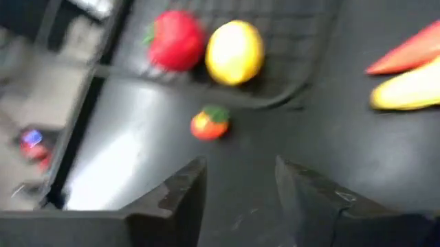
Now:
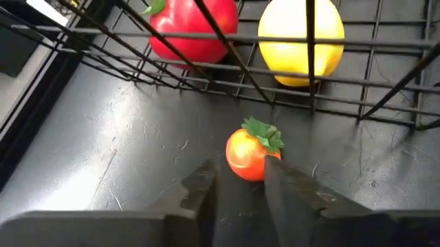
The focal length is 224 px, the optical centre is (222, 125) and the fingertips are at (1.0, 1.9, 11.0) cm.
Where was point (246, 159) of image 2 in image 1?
[201, 128]
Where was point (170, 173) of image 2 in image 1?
[171, 134]
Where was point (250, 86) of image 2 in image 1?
[208, 85]
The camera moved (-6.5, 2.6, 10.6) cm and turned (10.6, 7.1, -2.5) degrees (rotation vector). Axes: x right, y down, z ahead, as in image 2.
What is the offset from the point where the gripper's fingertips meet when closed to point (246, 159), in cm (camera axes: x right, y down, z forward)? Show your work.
Match in image 1: (201, 128)
Lens distortion: small
Corrected for the turn = (201, 128) rotated by (-10.6, -7.1, 2.5) degrees = (171, 169)
Parallax in x = 171 - 246 = -75 px
Pixels from centre = 171 - 222 = -51 px
Depth = (focal length × move right - pixels from centre × move ahead) / parallax = (224 × (-6.5) - (-51) × 10.6) / (-75) = (-1456 - (-540.6)) / (-75) = -915.4 / (-75) = 12.2 cm
Right of the camera = (x - centre x) × depth / focal length = (246 - 222) × 12.2 / 224 = 1.3 cm
Down from the camera = (y - centre y) × depth / focal length = (159 - 125) × 12.2 / 224 = 1.9 cm
From the fingertips = (right, down, depth) - fingertips = (1.3, 1.9, 12.2) - (1.0, 1.9, 11.0) = (0.3, 0.0, 1.2) cm
If I closed now, would that point be between the fingertips? maybe
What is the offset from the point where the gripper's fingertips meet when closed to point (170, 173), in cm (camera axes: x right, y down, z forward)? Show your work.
Match in image 1: (171, 134)
Lens distortion: small
Corrected for the turn = (171, 134) rotated by (-10.6, -7.1, 2.5) degrees = (138, 174)
Parallax in x = 138 - 170 = -32 px
Pixels from centre = 138 - 222 = -84 px
Depth = (focal length × move right - pixels from centre × move ahead) / parallax = (224 × (-6.5) - (-84) × 10.6) / (-32) = (-1456 - (-890.4)) / (-32) = -565.6 / (-32) = 17.7 cm
Right of the camera = (x - centre x) × depth / focal length = (170 - 222) × 17.7 / 224 = -4.1 cm
Down from the camera = (y - centre y) × depth / focal length = (173 - 125) × 17.7 / 224 = 3.8 cm
From the fingertips = (right, down, depth) - fingertips = (-4.1, 3.8, 17.7) - (1.0, 1.9, 11.0) = (-5.1, 1.9, 6.7) cm
If I closed now, would that point be between the fingertips? no
